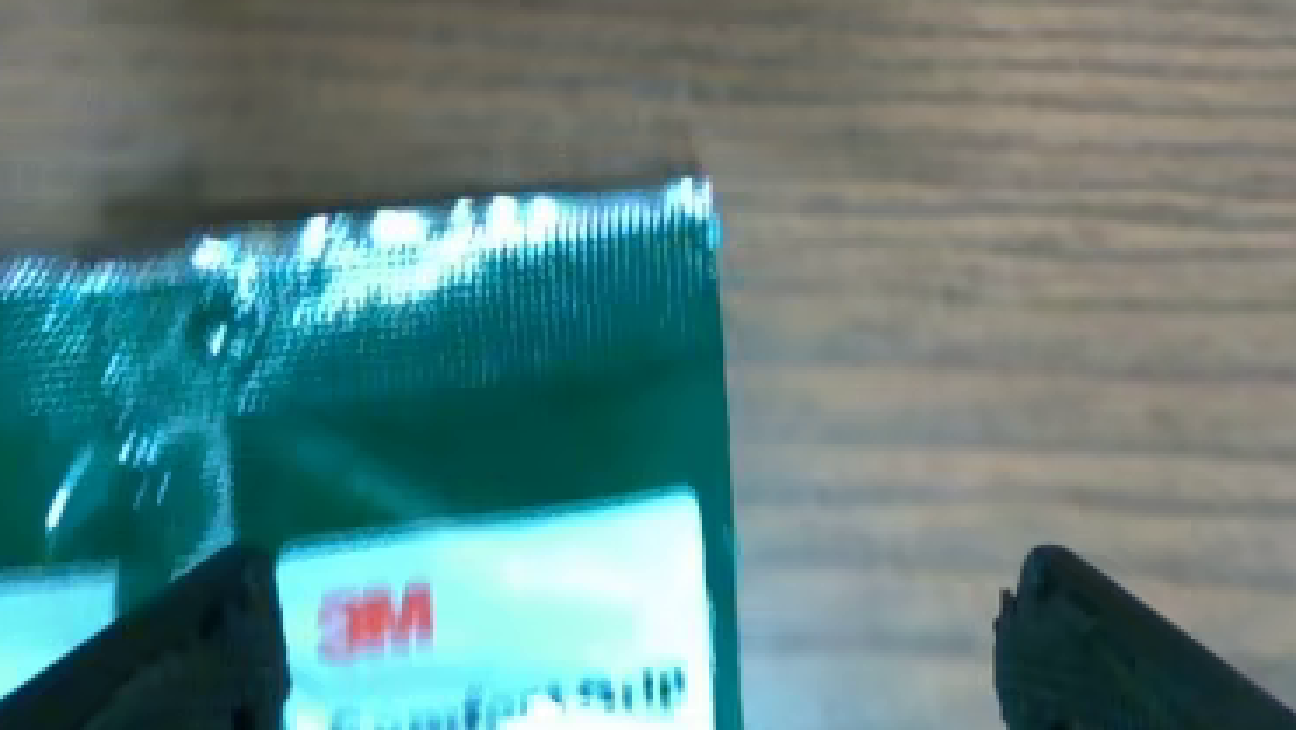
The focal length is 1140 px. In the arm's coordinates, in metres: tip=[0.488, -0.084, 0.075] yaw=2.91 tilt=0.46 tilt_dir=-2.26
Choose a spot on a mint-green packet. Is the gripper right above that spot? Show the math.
Mint-green packet: pixel (396, 392)
Where the gripper would land: (532, 426)
Offset right in the image ≈ -0.019 m
Offset up in the image ≈ 0.006 m
Image right, in the arm's axes = (cos(yaw), sin(yaw)) = (cos(2.91), sin(2.91)) = (-0.973, 0.230)
Image up, in the arm's axes = (-sin(yaw), cos(yaw)) = (-0.230, -0.973)
Move = offset right * image right + offset up * image up = -0.019 * (-0.973, 0.230) + 0.006 * (-0.230, -0.973) = (0.017, -0.010) m
Target = tip + move = (0.488, -0.084) + (0.017, -0.010) = (0.505, -0.094) m
Distance to move = sqrt(0.017^2 + (-0.010)^2) = 0.01972 m
Lined up (within 0.02 m)? 0.01972 < 0.02, so yes
